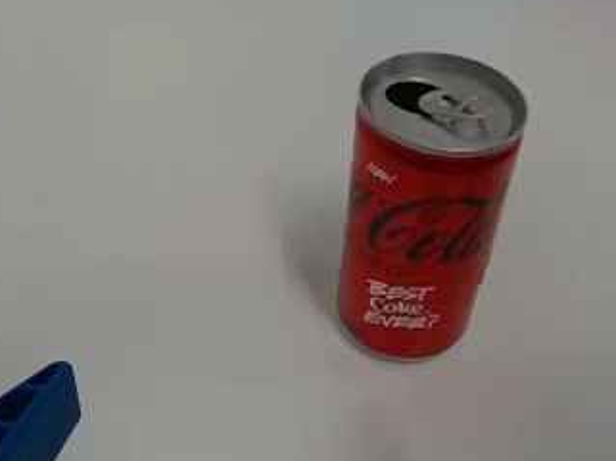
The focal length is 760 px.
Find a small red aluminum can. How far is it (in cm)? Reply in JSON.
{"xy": [434, 206], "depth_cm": 22.3}
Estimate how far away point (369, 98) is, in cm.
23.3
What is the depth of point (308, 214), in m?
0.327
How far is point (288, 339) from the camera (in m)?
0.275
